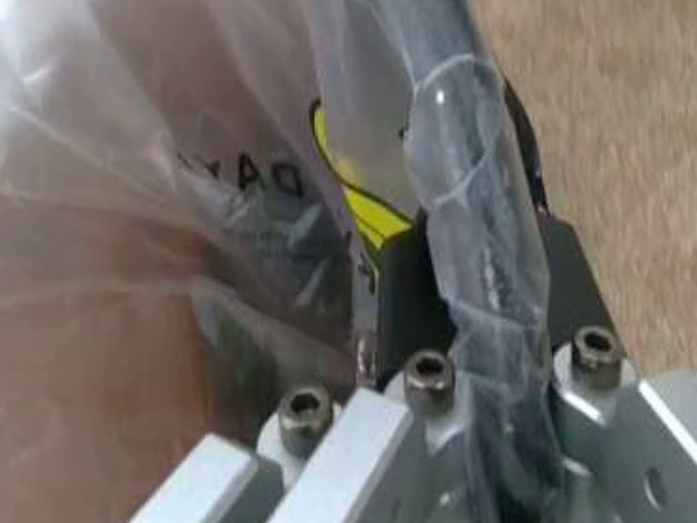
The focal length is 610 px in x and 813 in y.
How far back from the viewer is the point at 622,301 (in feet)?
1.134

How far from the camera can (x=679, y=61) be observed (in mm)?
338

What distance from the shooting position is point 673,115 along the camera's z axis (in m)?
0.338

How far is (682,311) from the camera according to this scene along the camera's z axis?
0.327 m

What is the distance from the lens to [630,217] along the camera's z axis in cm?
34.7

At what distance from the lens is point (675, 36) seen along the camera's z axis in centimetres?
34.1

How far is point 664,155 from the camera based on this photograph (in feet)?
1.112

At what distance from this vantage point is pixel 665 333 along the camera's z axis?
1.087 feet

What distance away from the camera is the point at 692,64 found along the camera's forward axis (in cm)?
33.4
